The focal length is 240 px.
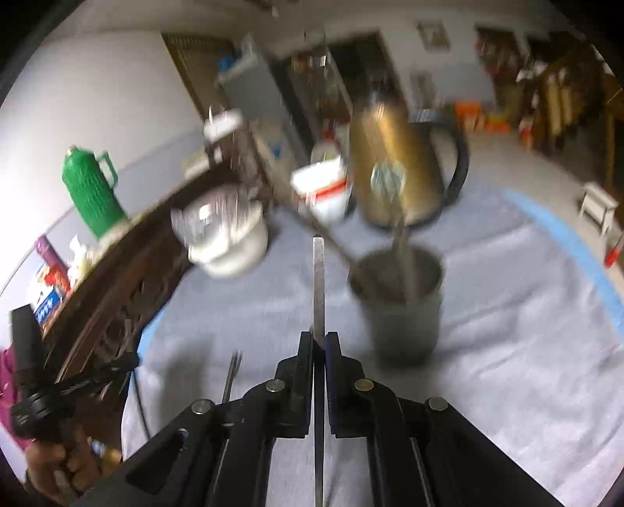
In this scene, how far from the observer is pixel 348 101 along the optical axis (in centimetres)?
348.4

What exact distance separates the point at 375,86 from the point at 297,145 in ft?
8.21

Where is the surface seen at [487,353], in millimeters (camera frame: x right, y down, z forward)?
(168, 77, 181)

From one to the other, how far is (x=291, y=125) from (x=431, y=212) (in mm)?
2543

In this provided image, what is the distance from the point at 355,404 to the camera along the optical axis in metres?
0.07

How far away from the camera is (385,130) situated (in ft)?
0.95

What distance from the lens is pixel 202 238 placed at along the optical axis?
1.301 feet

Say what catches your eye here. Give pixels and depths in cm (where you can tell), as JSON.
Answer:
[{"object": "green thermos", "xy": [91, 191]}, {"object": "dark grey cup", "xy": [401, 308], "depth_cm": 15.9}, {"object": "flat silver utensil handle", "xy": [319, 288], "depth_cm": 13.8}]

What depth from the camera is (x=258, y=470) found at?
4.3 centimetres

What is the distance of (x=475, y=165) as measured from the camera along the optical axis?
5.658 feet

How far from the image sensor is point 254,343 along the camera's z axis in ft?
1.02

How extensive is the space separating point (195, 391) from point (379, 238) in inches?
14.59

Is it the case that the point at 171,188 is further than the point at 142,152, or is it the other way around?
the point at 171,188

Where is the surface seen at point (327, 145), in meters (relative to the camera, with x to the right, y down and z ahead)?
(0.121, -1.341, 2.221)

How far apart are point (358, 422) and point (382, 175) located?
0.33 meters

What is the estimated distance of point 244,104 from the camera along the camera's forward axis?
7.123 ft

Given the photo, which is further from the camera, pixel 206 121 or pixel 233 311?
pixel 206 121

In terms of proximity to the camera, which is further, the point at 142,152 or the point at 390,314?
the point at 142,152
